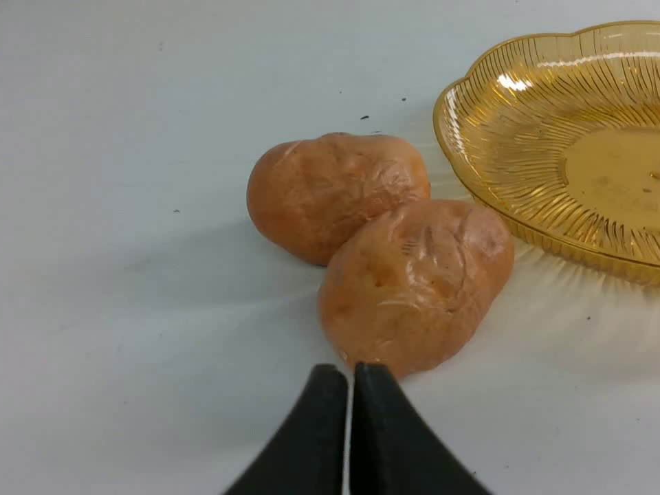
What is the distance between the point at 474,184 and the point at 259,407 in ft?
0.489

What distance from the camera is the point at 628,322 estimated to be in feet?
0.895

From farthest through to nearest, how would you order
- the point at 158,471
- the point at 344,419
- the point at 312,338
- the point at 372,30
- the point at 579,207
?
the point at 372,30, the point at 579,207, the point at 312,338, the point at 158,471, the point at 344,419

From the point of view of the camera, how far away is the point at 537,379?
9.96 inches

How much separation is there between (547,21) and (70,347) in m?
0.463

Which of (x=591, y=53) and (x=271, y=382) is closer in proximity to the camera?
(x=271, y=382)

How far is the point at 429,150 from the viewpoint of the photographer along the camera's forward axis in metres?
0.388

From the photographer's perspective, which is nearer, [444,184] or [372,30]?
[444,184]

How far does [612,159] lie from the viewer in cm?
36.3

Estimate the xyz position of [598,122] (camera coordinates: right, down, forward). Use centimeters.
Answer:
(16.8, -7.9, 39.0)

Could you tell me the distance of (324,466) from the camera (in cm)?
8.0

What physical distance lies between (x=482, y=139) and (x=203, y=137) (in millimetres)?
181

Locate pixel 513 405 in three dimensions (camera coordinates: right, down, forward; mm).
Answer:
(72, 63, 244)

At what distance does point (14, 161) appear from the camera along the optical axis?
15.94 inches

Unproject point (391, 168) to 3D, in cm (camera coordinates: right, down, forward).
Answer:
(2.8, -3.7, 28.7)

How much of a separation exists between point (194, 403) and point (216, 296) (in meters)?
0.061

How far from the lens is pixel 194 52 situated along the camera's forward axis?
0.516 meters

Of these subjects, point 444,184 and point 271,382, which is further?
point 444,184

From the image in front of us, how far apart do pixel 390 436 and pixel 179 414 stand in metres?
0.185

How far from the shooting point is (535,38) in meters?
0.401

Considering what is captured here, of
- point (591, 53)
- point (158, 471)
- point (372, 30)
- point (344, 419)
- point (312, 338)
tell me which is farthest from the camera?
point (372, 30)

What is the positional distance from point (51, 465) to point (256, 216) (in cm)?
13.4

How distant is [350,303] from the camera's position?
0.747ft
